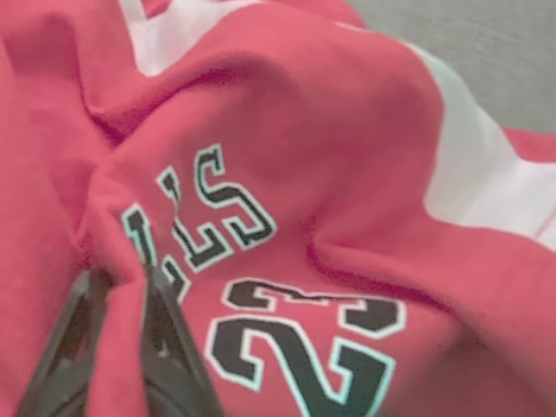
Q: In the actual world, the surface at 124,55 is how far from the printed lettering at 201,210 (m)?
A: 0.043 metres.
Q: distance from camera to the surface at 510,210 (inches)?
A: 5.7 inches.
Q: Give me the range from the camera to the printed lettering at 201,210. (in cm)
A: 11.9 centimetres.
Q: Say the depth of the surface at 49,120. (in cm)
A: 12.0 centimetres.
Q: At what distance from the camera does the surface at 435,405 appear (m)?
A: 0.129 metres.
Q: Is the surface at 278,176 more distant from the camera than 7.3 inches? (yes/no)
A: No.
